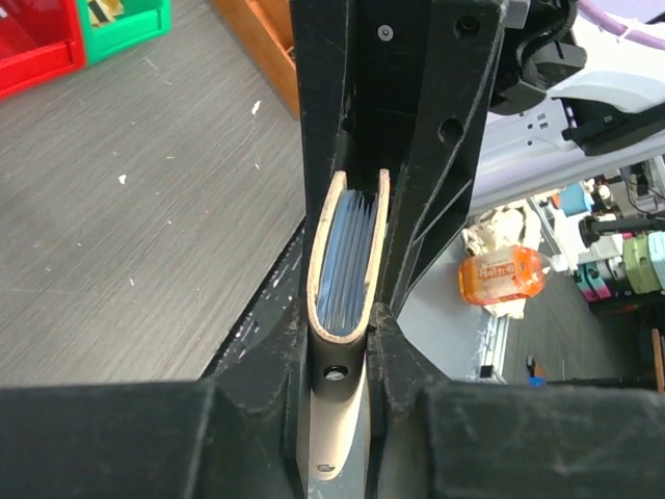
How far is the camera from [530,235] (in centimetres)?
103.8

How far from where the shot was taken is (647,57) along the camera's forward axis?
0.351m

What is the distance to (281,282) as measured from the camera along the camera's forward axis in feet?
1.898

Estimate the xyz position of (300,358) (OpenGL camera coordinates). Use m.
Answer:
(-0.007, -0.023, -0.094)

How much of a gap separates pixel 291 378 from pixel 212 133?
1.709ft

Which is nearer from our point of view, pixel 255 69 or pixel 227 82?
pixel 227 82

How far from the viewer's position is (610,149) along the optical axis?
0.472 m

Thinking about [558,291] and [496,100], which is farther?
[558,291]

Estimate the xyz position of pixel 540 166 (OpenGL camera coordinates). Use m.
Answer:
(0.405, 0.160, -0.862)

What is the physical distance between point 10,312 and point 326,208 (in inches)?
13.44

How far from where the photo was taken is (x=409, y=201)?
0.158 metres

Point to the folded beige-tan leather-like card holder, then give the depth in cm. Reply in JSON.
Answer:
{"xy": [348, 260], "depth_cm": 12.8}

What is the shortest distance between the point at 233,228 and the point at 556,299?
14.649 ft

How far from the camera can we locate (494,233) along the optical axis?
97.2 centimetres

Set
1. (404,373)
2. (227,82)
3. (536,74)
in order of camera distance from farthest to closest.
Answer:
(227,82)
(536,74)
(404,373)

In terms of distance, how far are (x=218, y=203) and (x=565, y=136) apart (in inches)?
15.54

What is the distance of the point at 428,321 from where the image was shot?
80.8cm

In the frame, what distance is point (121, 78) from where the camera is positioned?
0.484 m
